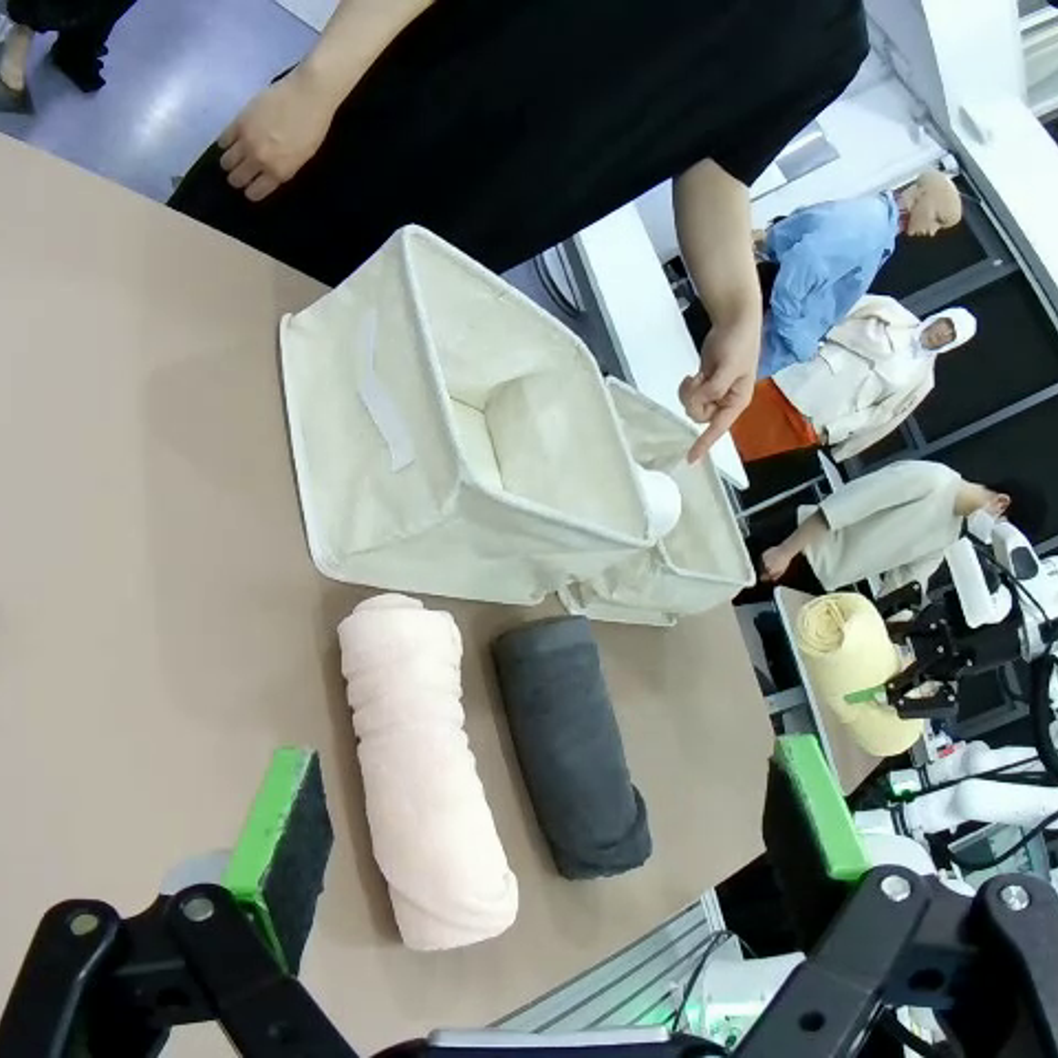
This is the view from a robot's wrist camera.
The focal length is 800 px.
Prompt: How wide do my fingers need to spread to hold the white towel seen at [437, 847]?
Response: 6.5 cm

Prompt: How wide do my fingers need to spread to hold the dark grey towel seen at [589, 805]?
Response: 7.8 cm

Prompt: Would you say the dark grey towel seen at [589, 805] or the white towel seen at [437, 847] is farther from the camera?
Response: The dark grey towel.

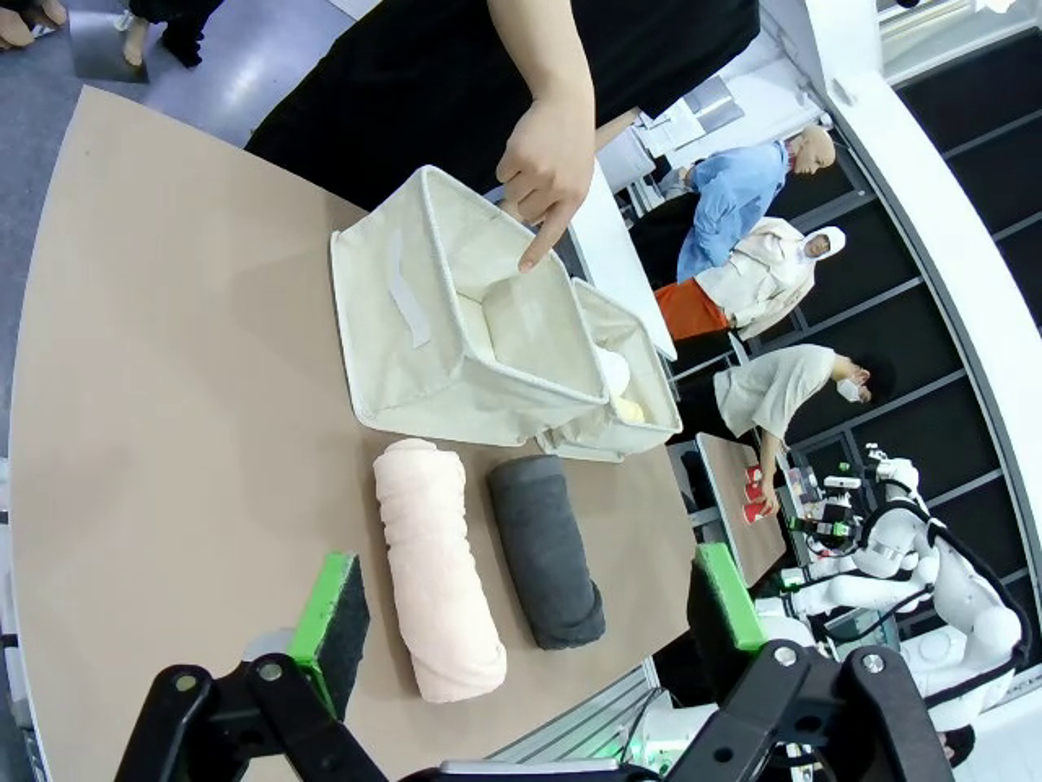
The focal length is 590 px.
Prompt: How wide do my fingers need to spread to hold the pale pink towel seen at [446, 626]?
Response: 6.5 cm

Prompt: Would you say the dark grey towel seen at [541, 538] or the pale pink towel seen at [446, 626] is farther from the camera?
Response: The dark grey towel.

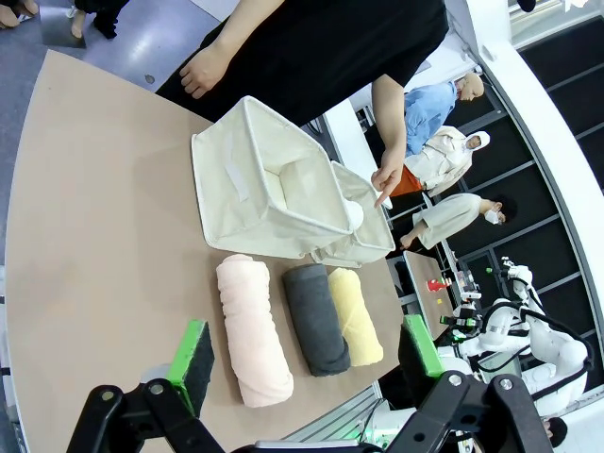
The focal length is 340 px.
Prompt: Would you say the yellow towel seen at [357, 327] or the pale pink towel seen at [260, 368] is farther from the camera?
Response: The yellow towel.

